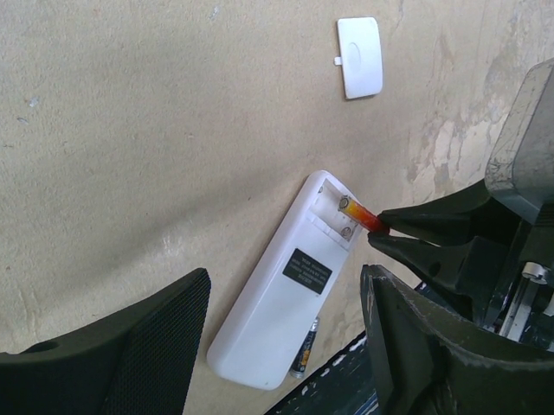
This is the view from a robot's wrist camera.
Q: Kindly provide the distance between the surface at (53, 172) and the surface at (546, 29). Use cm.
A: I'd say 51.6 centimeters.
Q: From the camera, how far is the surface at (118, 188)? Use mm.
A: Roughly 174 millimeters from the viewpoint.
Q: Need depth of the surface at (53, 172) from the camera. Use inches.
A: 6.3 inches.
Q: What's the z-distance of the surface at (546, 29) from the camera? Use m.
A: I'd say 0.408 meters.
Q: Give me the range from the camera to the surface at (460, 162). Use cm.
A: About 33.9 centimeters.
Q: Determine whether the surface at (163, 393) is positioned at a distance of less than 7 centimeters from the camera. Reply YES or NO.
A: NO
